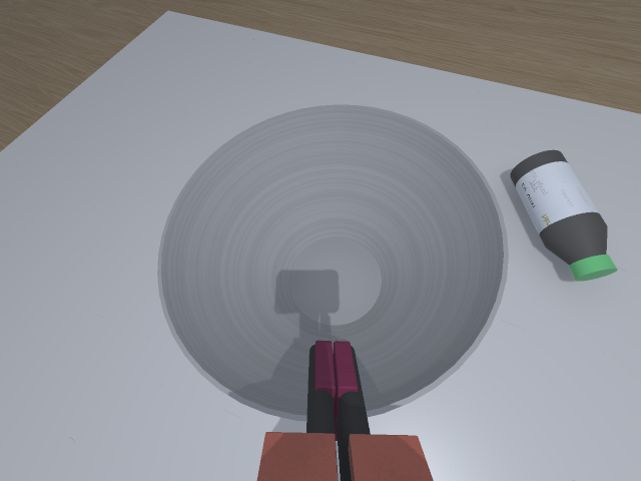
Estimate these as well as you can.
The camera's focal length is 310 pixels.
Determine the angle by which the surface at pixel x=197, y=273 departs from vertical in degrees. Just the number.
26

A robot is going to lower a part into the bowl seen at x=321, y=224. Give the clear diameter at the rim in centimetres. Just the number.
24

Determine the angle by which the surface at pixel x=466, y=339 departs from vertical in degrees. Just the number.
17

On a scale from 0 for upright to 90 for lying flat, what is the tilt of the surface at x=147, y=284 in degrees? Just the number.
90

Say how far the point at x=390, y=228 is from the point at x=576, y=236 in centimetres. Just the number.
16

